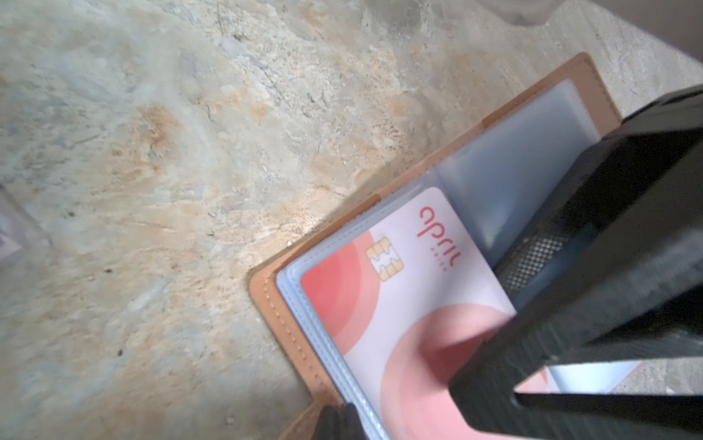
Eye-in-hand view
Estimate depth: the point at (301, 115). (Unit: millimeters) Approximately 117 millimeters.
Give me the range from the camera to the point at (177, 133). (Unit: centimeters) Approximately 9.7 centimeters.
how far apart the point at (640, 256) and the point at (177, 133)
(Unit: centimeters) Approximately 12.1 centimeters.
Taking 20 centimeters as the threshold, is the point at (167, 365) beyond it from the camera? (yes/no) No.
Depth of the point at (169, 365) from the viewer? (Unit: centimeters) Approximately 8.0 centimeters.
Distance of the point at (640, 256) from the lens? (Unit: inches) Approximately 2.5 inches.
